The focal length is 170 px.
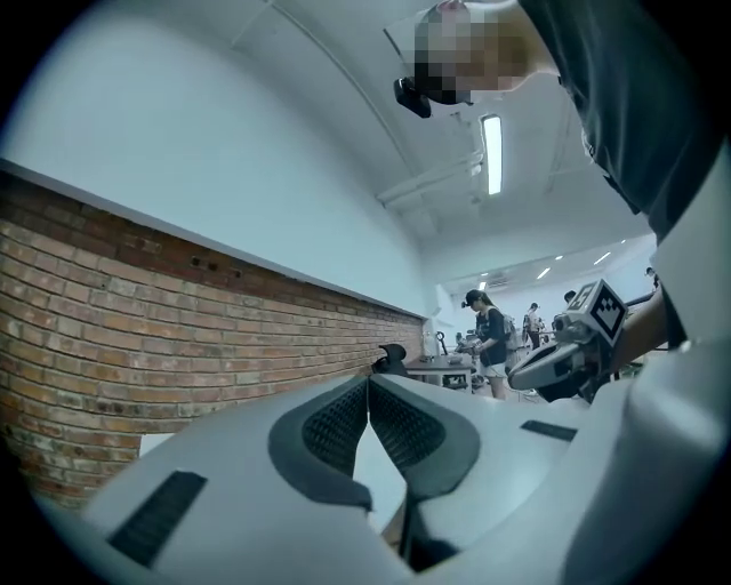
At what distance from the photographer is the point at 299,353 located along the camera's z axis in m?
0.888

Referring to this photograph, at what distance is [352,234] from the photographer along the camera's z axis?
4.353 feet

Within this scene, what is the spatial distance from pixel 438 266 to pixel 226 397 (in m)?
3.239

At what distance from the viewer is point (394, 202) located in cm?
203.7

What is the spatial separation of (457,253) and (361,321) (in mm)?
2395

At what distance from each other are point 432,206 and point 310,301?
2455mm

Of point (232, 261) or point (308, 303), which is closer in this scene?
point (232, 261)

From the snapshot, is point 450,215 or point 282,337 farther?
point 450,215

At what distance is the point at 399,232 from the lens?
7.686 feet

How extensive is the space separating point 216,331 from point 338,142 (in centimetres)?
192.0

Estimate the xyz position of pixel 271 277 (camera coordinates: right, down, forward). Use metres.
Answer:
(-0.497, -0.083, 0.832)

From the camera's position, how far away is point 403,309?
1.946m

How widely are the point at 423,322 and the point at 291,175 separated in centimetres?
279.3

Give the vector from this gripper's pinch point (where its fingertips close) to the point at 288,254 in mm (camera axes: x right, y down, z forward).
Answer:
(-391, -244, 685)

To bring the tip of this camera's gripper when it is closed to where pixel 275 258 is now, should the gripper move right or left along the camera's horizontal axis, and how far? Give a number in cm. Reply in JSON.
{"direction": "left", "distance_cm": 42.4}

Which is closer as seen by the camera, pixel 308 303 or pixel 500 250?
pixel 308 303

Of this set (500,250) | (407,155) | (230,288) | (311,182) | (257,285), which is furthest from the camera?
(500,250)

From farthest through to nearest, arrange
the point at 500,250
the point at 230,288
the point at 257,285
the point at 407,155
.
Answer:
the point at 500,250, the point at 407,155, the point at 257,285, the point at 230,288

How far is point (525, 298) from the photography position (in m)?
3.451

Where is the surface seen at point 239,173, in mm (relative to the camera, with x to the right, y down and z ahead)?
(-588, -556, 594)

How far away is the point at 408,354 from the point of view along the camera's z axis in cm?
217.4

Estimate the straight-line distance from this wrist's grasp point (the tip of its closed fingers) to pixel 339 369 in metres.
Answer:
1.125

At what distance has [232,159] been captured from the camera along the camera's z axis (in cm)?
56.0

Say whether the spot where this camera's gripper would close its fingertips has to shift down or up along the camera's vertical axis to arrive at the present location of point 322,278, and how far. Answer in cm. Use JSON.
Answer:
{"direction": "up", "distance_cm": 13.8}

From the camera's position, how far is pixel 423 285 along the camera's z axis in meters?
2.956

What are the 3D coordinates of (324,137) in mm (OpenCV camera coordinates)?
(-373, -1402, 1220)

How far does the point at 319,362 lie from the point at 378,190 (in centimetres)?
209.0
